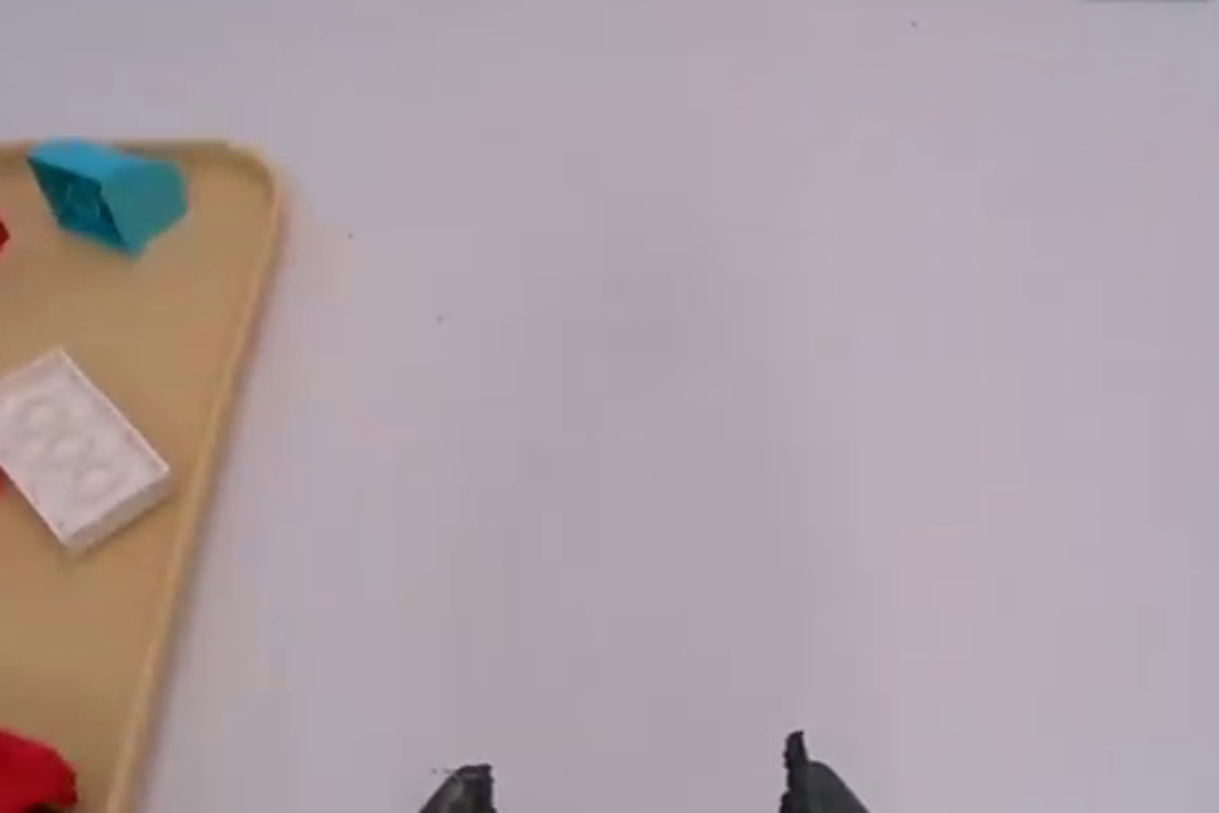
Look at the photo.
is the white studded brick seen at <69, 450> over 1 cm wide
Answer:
yes
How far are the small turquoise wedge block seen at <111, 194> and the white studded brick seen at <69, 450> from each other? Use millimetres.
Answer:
approx 99 mm
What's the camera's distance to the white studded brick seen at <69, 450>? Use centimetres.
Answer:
27.7 cm or so.
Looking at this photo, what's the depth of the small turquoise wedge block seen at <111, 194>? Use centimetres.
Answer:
The camera is 32.9 cm from the small turquoise wedge block seen at <111, 194>.
